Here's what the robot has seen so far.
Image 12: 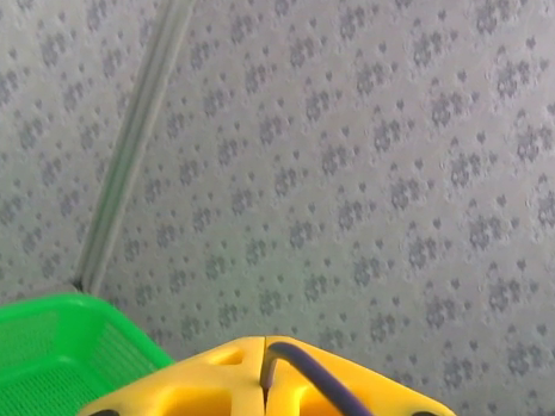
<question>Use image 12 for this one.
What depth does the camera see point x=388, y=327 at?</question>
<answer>0.706 m</answer>
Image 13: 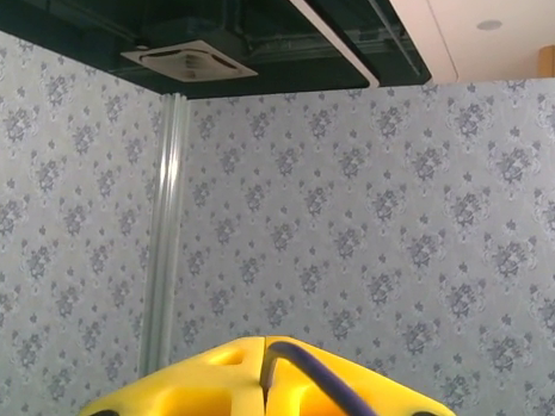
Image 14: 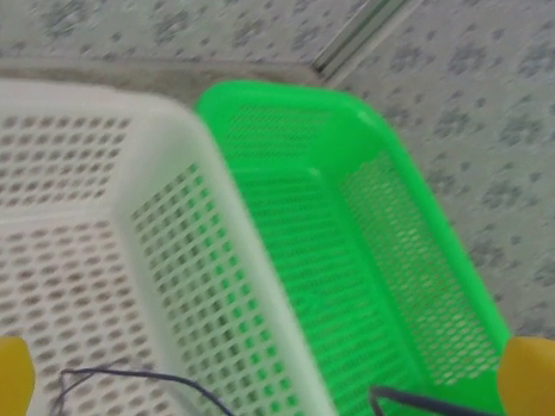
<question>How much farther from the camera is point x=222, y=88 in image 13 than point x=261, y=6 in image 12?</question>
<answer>3.941 m</answer>
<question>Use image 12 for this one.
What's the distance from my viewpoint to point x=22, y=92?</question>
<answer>0.629 m</answer>
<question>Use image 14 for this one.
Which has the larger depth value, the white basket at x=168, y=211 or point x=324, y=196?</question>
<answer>point x=324, y=196</answer>
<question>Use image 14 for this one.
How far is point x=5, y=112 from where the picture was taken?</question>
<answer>0.257 m</answer>
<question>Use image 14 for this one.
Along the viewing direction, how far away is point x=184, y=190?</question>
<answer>0.335 m</answer>
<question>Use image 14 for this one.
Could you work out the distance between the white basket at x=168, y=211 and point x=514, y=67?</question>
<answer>0.476 m</answer>
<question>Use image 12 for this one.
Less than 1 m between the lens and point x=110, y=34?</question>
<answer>yes</answer>
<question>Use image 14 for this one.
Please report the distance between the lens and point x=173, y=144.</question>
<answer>0.332 m</answer>
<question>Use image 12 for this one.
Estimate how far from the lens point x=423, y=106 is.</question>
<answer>0.650 m</answer>
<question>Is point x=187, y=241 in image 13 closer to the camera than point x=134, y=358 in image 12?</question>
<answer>no</answer>
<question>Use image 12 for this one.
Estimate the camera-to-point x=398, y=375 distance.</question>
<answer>0.708 m</answer>
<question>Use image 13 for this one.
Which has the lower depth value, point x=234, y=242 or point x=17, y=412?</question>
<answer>point x=17, y=412</answer>
